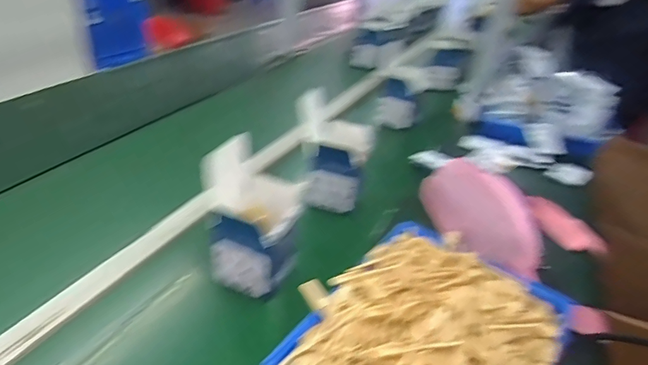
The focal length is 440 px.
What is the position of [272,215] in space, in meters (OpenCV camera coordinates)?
(-0.067, 0.043, 0.556)

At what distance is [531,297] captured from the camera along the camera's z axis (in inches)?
21.50

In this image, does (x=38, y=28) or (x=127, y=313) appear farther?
(x=38, y=28)

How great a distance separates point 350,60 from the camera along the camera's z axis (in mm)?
1295

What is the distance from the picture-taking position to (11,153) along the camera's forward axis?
2.456 feet

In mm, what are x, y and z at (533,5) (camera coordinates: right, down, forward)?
(705, -598, 1515)

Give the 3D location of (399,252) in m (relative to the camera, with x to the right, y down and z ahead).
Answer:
(0.097, 0.091, 0.568)

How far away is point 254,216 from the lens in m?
0.550

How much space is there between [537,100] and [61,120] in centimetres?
97.4

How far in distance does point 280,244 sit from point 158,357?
8.83 inches

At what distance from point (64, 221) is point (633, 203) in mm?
1129

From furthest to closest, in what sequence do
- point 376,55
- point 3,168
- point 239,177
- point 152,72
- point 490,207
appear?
point 376,55 → point 152,72 → point 3,168 → point 490,207 → point 239,177

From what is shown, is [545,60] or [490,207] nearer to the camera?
[490,207]

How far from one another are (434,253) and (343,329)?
181 millimetres

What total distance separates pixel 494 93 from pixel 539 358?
690 millimetres

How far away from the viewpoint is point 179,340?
567 millimetres

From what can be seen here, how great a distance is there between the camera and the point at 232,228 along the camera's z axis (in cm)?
51.1

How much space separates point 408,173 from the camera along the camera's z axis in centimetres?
100.6

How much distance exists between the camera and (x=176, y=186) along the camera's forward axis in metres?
0.829

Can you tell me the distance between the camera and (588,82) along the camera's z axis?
1000 millimetres

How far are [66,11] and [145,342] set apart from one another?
6.642 ft

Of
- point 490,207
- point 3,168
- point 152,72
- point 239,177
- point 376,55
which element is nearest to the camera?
point 239,177

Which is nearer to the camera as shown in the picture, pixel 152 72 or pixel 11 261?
pixel 11 261
